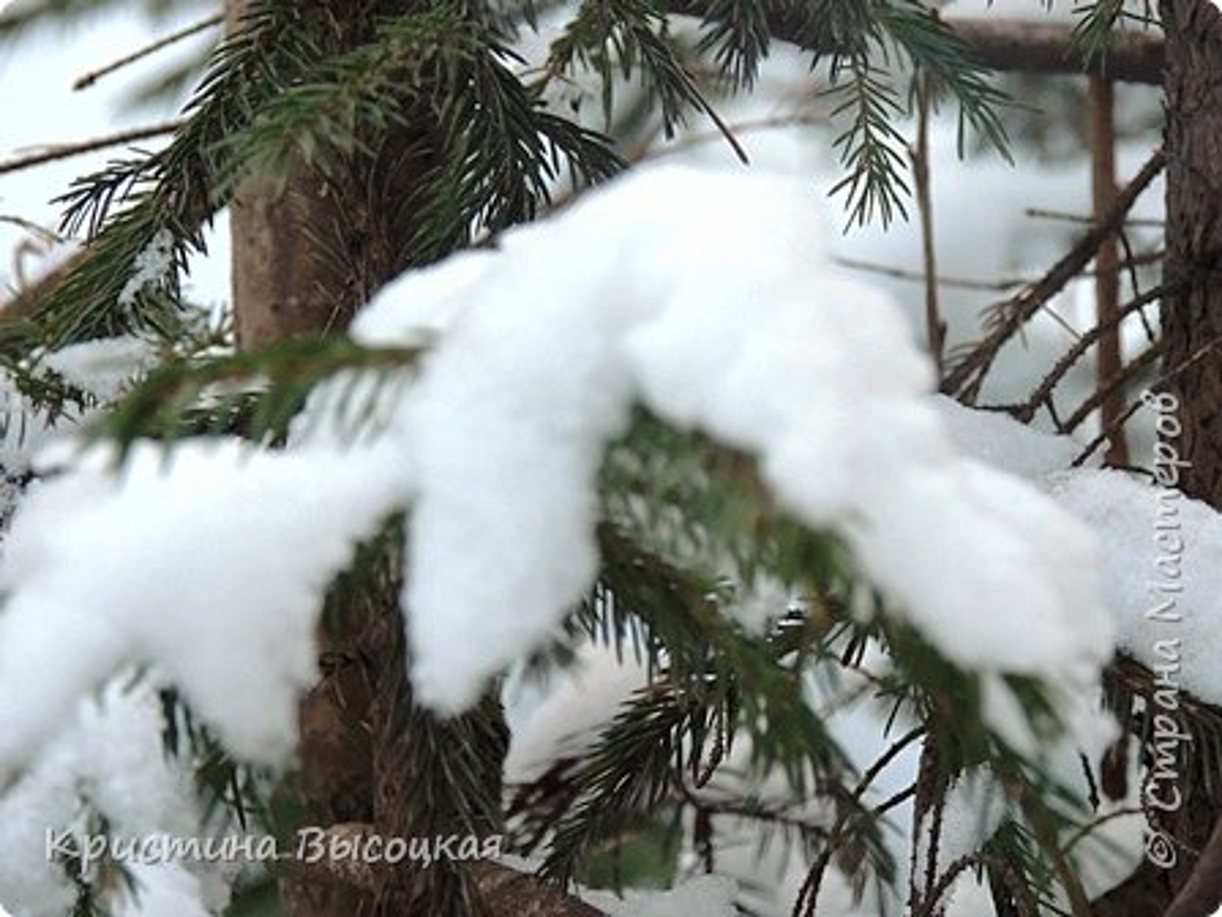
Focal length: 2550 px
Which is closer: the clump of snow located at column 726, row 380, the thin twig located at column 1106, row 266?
The clump of snow is nearer.

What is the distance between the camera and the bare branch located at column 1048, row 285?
124.7 centimetres.

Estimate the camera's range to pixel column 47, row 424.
Pixel column 47, row 424 sits about 104.3 centimetres away.

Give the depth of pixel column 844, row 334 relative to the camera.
I'd say 72.1 centimetres.

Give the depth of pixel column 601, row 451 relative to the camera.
About 74.6 centimetres.

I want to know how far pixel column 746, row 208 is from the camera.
Looks like 74.9 centimetres.

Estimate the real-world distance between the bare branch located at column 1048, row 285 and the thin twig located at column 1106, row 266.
Around 31.1 centimetres, point to point.

